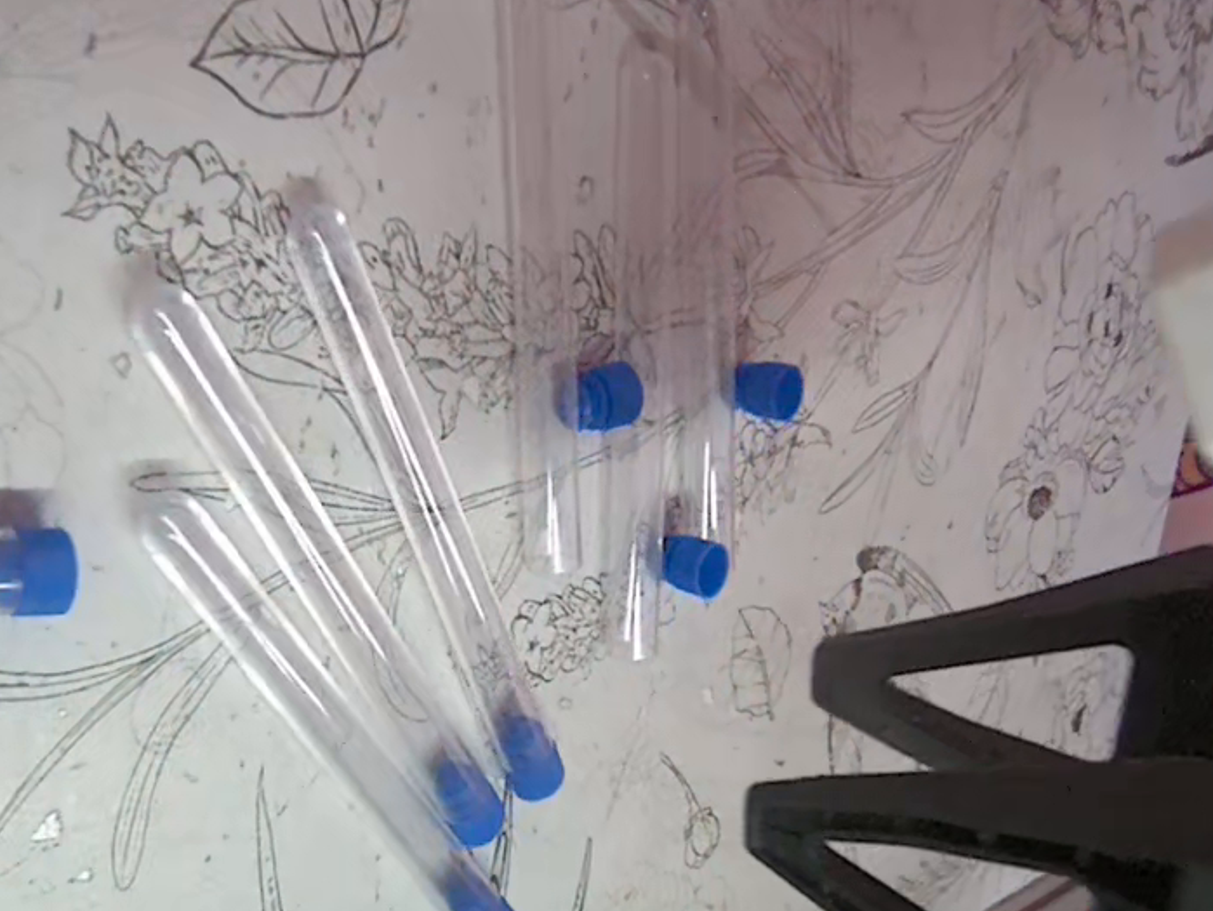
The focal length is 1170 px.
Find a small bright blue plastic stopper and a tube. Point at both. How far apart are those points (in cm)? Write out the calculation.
Small bright blue plastic stopper: pixel (471, 802), depth ≈ 30.4 cm
Tube: pixel (332, 273), depth ≈ 25.1 cm
Gap in the image plane ≈ 11.9 cm
Depth gap = 30.4 − 25.1 = 5.3 cm
Distance = √(gap in the image plane² + depth gap²) = √(11.9² + 5.3²) = 13.0 cm
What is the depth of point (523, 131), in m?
0.279
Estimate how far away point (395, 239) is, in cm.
26.3
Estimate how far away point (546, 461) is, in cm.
31.0
